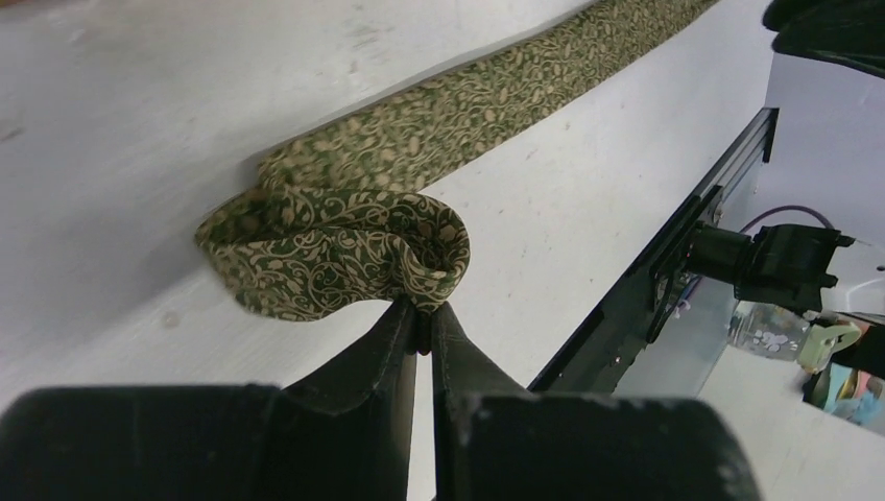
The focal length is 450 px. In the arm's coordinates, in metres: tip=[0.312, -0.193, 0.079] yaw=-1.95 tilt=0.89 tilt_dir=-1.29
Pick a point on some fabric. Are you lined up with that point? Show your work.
Fabric: at (330, 239)
Where the gripper would land if it went straight down: (313, 248)
Offset right in the image: about -0.023 m, after correcting for the viewing angle (in raw pixels, the point is right of the landing spot)
Offset up in the image: about 0.025 m
Image right, in the arm's axes = (cos(yaw), sin(yaw)) = (cos(-1.95), sin(-1.95)) = (-0.370, -0.929)
Image up, in the arm's axes = (-sin(yaw), cos(yaw)) = (0.929, -0.370)
Move = offset right * image right + offset up * image up = -0.023 * (-0.370, -0.929) + 0.025 * (0.929, -0.370) = (0.032, 0.012) m
Goal = tip + move = (0.312, -0.193) + (0.032, 0.012) = (0.344, -0.181) m
Distance to move = sqrt(0.032^2 + 0.012^2) = 0.034 m
Lined up (within 0.02 m)? 0.034 >= 0.02, so no
